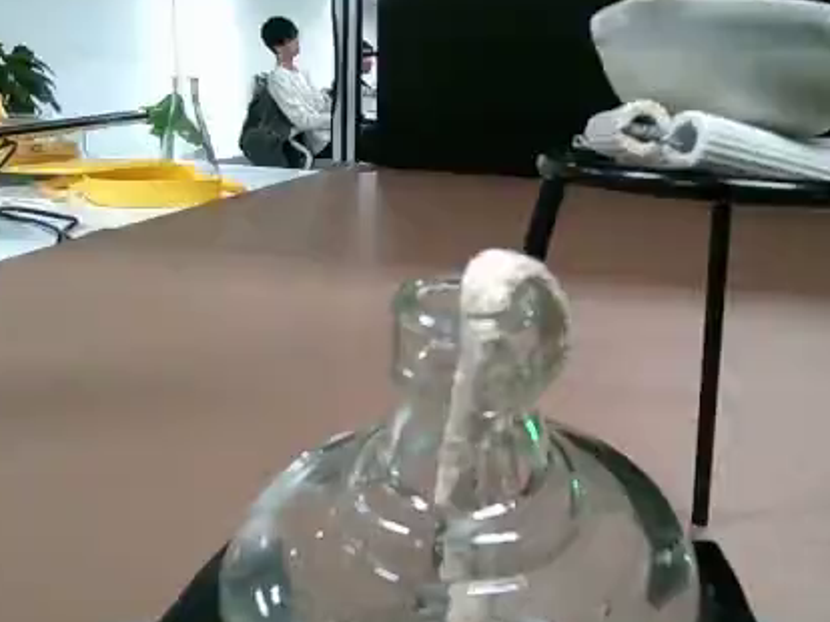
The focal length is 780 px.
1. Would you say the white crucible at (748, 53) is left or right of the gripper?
right
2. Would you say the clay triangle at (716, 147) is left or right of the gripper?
right
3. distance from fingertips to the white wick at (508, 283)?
6.9 centimeters
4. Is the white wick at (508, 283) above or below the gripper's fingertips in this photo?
above
